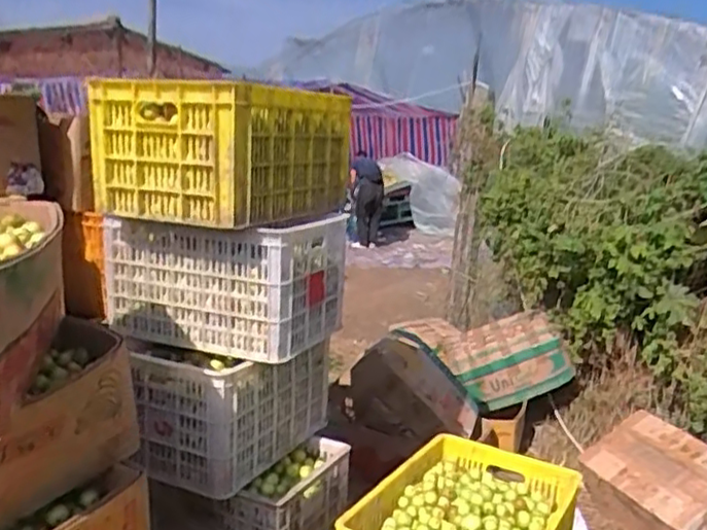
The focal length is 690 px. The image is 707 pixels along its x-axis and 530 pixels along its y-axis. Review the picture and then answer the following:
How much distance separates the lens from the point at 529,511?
62.28 inches

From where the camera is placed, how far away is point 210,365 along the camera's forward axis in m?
1.49

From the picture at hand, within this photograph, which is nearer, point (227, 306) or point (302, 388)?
point (227, 306)

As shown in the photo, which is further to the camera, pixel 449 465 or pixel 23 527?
pixel 449 465

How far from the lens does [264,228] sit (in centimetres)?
140.1

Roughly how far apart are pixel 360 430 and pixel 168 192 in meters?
1.64

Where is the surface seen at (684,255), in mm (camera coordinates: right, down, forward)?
(1301, -36, 2682)

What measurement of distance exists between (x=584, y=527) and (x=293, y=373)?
152.8 centimetres

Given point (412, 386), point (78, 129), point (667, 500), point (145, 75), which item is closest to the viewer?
point (145, 75)

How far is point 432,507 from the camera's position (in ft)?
5.14

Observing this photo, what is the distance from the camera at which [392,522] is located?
1.52m

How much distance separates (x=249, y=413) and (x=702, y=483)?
1708 mm

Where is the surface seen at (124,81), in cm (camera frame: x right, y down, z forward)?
(-46.3, -36.9, 140.6)

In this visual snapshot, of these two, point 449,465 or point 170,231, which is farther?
point 449,465

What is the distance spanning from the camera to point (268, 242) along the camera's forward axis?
4.563 ft

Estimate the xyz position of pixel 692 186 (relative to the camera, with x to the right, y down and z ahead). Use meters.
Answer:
(1.295, -0.299, 2.612)

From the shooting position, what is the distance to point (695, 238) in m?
2.60

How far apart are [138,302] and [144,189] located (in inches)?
11.10

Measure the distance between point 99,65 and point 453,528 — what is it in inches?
49.26

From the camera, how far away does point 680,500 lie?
2.32 metres

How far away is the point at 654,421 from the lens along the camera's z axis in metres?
2.66

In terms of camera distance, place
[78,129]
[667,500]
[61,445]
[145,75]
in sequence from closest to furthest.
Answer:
[61,445] < [145,75] < [78,129] < [667,500]

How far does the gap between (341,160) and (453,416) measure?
1467 millimetres
